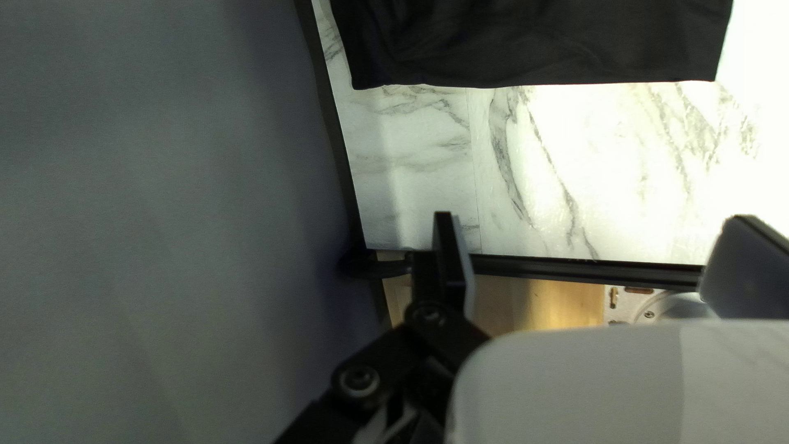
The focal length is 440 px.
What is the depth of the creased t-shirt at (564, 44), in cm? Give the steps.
Real size ≈ 34.0 cm
Endpoints: (343, 44), (722, 44)
Apparent size = 722 − 343 = 379 px
Depth = focal length × real size ÷ apparent size = 440 × 34.0 ÷ 379 = 39.5 cm
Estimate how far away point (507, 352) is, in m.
0.074
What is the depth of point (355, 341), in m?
0.634
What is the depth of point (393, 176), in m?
0.534
